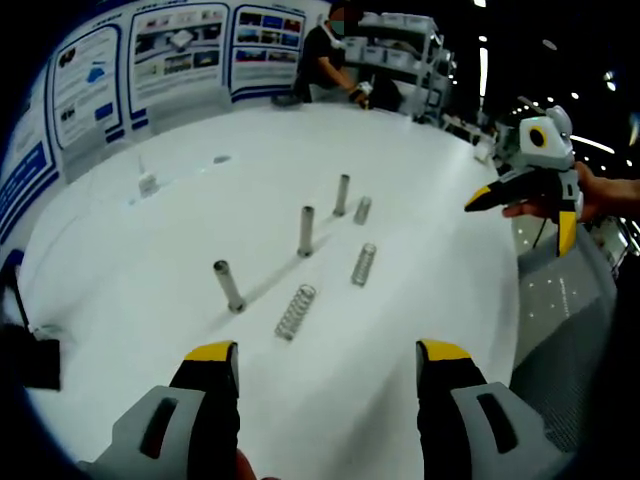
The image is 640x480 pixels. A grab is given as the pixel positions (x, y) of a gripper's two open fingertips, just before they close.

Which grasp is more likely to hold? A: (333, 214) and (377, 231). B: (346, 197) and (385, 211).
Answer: B

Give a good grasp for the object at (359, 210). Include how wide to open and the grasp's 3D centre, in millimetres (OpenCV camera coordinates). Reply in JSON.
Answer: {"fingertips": [[349, 200], [379, 214]], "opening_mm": 49, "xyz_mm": [60, -55, 303]}

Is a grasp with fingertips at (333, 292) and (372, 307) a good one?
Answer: No

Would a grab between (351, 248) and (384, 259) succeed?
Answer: Yes

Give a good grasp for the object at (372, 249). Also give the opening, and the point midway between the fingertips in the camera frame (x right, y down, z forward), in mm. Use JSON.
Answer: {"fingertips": [[343, 248], [390, 259]], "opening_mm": 56, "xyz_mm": [50, 10, 237]}

